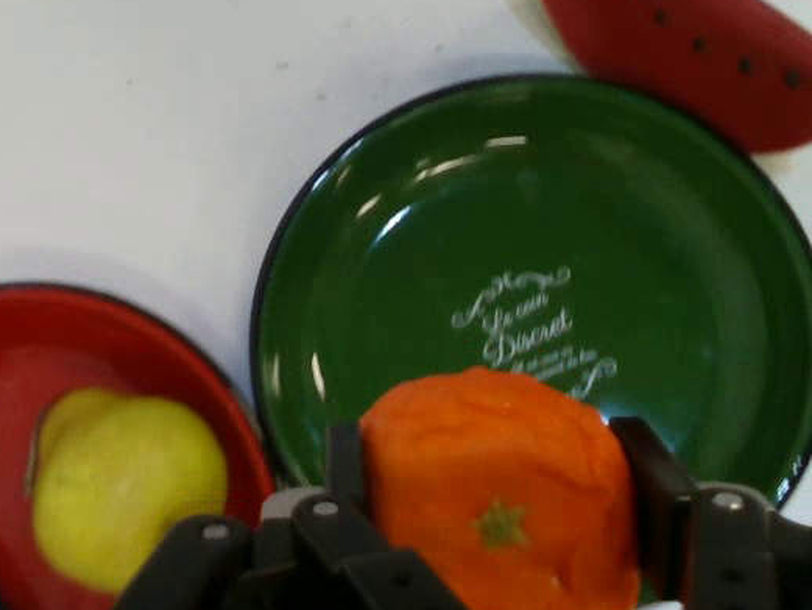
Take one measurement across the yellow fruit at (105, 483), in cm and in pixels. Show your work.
True span ~ 7.7 cm
Edge pixels: (35, 538), (197, 414)
Span in the image = sqrt((197 - 35)**2 + (538 - 414)**2) = 204 px
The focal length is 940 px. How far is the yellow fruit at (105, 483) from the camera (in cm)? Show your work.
Distance = focal length * true span / span in the image = 940 * 7.7 / 204 = 35.5 cm
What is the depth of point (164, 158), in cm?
45.1
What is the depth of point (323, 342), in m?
0.413
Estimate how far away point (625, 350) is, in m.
0.394
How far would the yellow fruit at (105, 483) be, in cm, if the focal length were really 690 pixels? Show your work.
Distance = focal length * true span / span in the image = 690 * 7.7 / 204 = 26.0 cm
